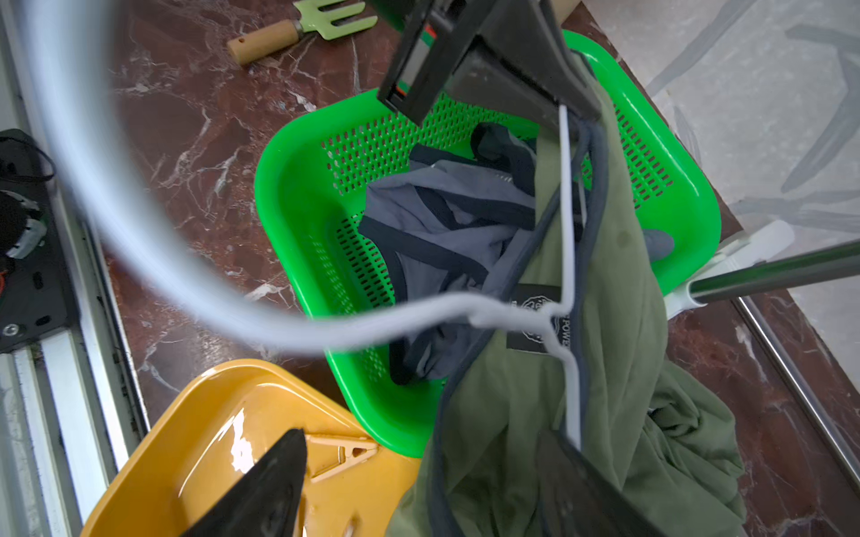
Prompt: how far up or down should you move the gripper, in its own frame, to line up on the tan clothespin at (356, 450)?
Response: In the gripper frame, the vertical correction needed to align with the tan clothespin at (356, 450) is 163 mm down.

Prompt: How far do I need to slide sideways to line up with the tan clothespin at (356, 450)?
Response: Measured sideways from the fingers, the position of the tan clothespin at (356, 450) is 57 mm to the left.

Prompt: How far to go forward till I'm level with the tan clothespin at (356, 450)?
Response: The along-axis distance from the fingertips to the tan clothespin at (356, 450) works out to 109 mm.

